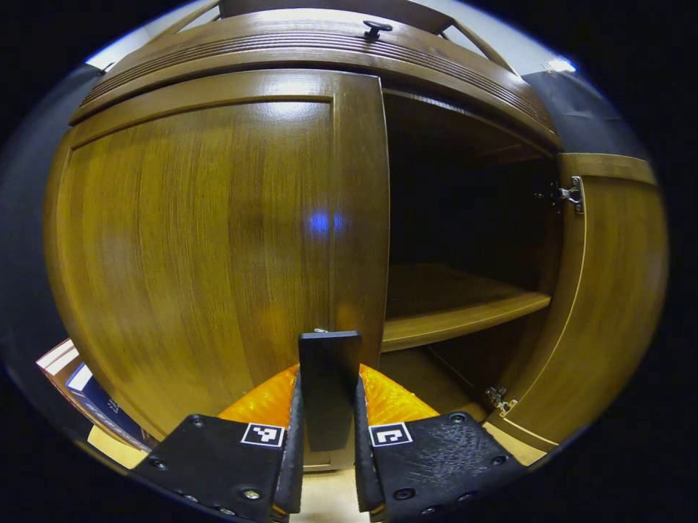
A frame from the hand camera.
what depth is the shelf at (465,312) at
Approx. 19.2 cm
the camera and point (379,170) more than 20 cm apart? Return a boolean.
False
Compute the depth of point (287,348) in camera coordinates.
Approx. 13.1 cm
Does point (246,155) sit beyond the 14 cm mark from the camera? Return a boolean.
False
